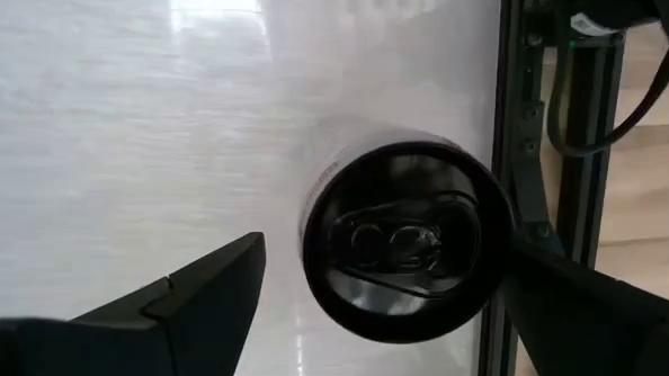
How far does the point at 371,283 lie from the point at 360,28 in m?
0.169

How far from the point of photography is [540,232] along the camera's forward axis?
219 millimetres

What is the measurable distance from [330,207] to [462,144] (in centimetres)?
16.8

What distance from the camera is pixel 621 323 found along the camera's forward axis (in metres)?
0.061

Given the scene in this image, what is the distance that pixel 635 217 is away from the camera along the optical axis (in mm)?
266

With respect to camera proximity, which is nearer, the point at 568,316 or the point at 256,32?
the point at 568,316

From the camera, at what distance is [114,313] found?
0.199 feet

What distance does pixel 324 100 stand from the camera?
8.89 inches

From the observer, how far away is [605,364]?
6.4 cm

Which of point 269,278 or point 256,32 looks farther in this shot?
point 269,278

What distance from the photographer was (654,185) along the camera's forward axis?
10.15 inches

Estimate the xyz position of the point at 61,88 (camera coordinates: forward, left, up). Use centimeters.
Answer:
(21.8, 16.1, 5.9)

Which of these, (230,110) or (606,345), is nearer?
(606,345)

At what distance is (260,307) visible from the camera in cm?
25.9

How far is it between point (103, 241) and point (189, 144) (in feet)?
0.292

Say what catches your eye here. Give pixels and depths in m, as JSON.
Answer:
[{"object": "beverage can", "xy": [401, 243], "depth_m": 0.095}]

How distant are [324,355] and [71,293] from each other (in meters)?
0.180

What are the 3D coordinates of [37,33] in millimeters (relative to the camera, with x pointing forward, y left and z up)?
(210, 168, 88)
